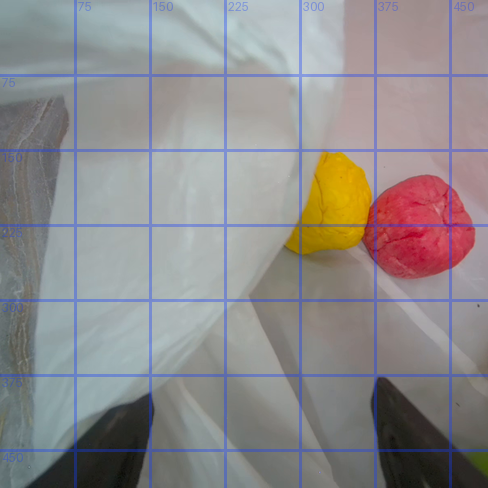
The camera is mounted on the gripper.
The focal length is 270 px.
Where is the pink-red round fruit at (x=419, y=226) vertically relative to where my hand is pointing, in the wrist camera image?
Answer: Up 10 millimetres
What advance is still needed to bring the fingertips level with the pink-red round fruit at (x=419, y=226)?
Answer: 108 millimetres
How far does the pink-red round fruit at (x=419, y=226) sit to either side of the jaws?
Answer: Right 111 millimetres
